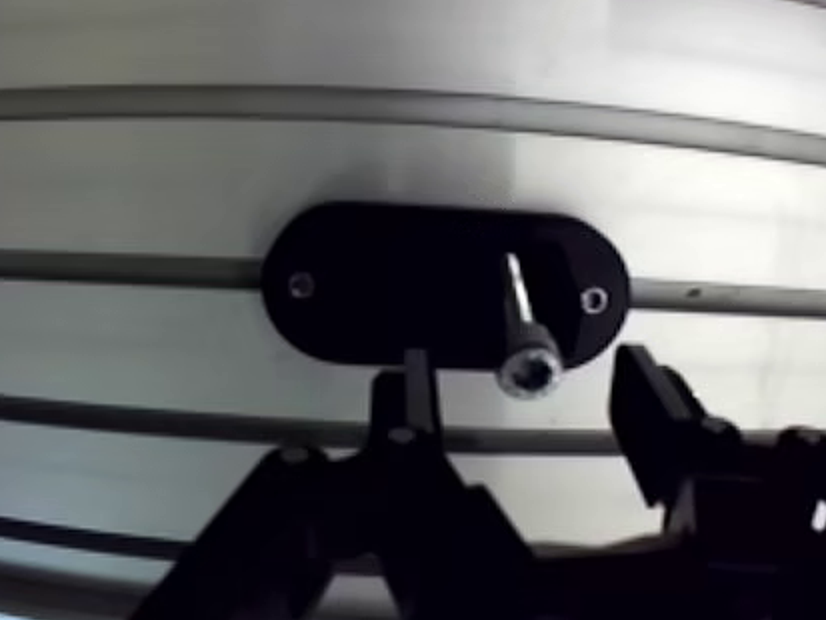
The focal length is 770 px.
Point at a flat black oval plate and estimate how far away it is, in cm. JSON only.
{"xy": [389, 279], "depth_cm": 21.0}
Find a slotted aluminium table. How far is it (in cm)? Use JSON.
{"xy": [49, 41], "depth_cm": 20.0}
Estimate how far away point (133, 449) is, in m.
0.24
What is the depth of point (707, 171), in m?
0.21
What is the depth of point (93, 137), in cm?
20.9
